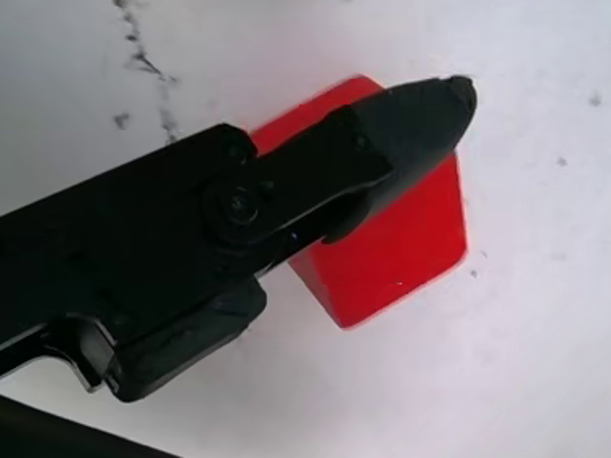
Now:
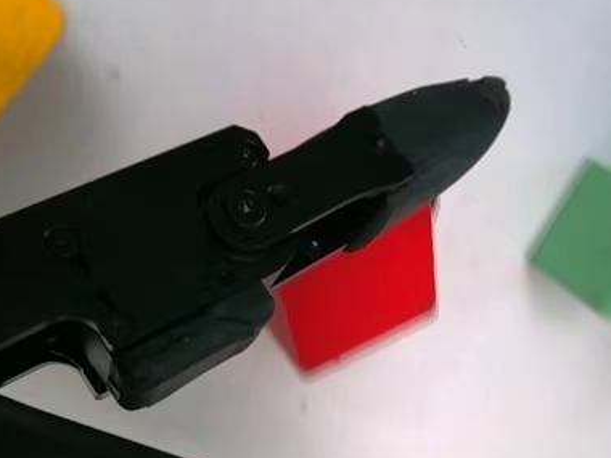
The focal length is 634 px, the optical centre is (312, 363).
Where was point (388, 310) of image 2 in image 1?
moved
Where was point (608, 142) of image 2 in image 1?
out of view
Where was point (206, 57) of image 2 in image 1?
out of view
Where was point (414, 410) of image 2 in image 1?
out of view
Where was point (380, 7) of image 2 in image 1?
out of view
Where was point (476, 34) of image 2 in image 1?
out of view
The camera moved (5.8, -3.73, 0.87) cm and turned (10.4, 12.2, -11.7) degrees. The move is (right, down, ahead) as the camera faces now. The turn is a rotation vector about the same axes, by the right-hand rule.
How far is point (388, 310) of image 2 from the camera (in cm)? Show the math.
Same point in image 1: it moved, so can't triangulate
Depth: about 18.8 cm
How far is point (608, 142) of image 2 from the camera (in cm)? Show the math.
Same point in image 1: out of view, so can't triangulate
Depth: about 26.3 cm
